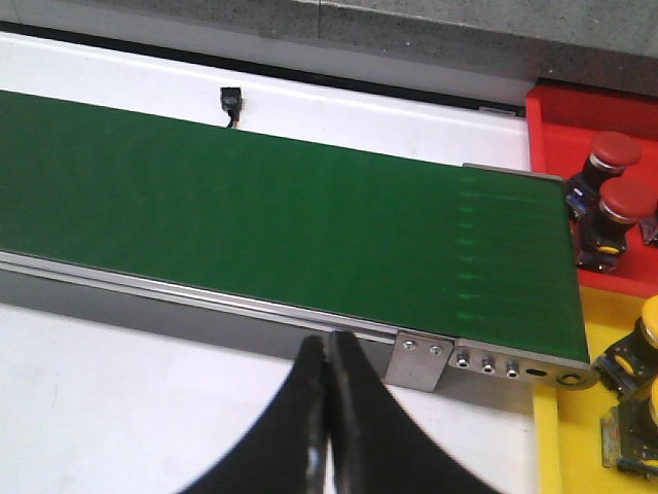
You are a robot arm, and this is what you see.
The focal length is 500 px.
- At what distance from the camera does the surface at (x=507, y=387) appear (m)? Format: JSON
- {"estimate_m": 0.348}
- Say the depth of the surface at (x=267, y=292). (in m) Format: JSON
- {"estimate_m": 0.307}
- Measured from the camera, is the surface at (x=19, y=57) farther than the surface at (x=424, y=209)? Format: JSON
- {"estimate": true}
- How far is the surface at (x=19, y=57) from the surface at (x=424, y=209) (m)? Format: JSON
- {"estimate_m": 0.501}
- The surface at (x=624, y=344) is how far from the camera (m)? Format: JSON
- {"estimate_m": 0.326}
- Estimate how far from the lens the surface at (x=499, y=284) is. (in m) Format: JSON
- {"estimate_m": 0.319}
